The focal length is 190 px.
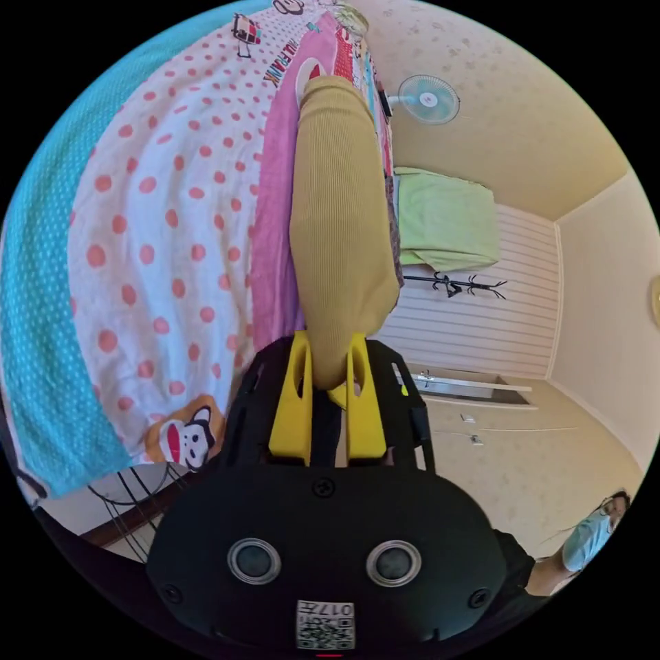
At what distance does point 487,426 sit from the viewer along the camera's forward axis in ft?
3.329

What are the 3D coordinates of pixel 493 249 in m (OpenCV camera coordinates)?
(1.723, -0.926, 1.512)

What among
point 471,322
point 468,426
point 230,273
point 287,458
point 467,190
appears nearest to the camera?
point 287,458

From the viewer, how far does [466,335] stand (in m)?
2.016

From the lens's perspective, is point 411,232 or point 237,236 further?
point 411,232

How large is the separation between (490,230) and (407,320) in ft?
4.708

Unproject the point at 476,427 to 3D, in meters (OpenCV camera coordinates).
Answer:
(0.993, 0.623, 1.028)

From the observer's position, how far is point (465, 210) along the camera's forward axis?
1429 millimetres

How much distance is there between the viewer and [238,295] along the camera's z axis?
0.090m

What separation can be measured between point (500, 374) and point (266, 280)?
2.947m

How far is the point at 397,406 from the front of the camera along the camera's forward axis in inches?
3.00

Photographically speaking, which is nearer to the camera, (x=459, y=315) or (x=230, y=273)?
(x=230, y=273)

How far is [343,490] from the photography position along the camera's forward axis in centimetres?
4.5

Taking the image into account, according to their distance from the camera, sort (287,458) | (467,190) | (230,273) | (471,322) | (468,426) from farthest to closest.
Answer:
(471,322) → (467,190) → (468,426) → (230,273) → (287,458)

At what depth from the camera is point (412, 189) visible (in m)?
1.479

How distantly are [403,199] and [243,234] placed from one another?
6.762ft

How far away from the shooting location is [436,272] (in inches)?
73.90

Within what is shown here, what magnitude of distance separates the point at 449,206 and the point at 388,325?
1.512 m

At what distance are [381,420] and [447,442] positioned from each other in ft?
4.028

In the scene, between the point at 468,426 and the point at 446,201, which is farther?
the point at 446,201

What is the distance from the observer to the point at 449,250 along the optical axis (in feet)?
5.265

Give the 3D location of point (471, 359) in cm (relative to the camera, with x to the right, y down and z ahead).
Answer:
(174.6, 28.2, 205.3)

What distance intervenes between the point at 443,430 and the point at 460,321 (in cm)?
147.9
